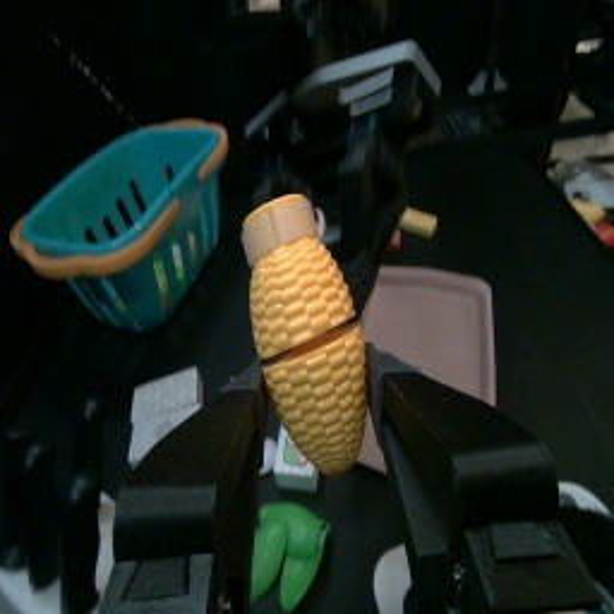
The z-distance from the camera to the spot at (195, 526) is 6.9 cm.
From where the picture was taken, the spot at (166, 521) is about 7.0 cm away.
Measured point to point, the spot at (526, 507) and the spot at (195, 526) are 6.3 cm apart.
